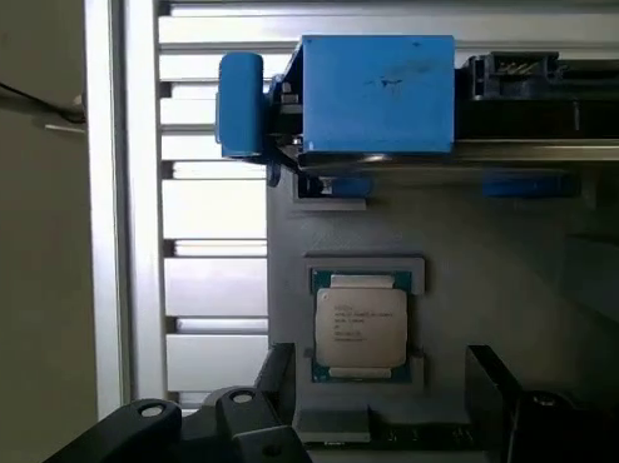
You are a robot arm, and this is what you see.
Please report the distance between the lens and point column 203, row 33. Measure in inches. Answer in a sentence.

From where the picture was taken, point column 203, row 33 is about 9.5in away.

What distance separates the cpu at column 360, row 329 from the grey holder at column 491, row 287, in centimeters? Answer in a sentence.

In the real scene, the cpu at column 360, row 329 and the grey holder at column 491, row 287 are separated by 6.7cm, point to point.

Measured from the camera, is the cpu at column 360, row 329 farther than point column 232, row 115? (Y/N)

Y.

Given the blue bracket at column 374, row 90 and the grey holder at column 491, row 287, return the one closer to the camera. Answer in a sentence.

Of the blue bracket at column 374, row 90 and the grey holder at column 491, row 287, the shallower in depth is the blue bracket.

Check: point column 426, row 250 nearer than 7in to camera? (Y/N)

N.

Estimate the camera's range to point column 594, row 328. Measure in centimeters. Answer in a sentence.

Point column 594, row 328 is at a depth of 22.9cm.

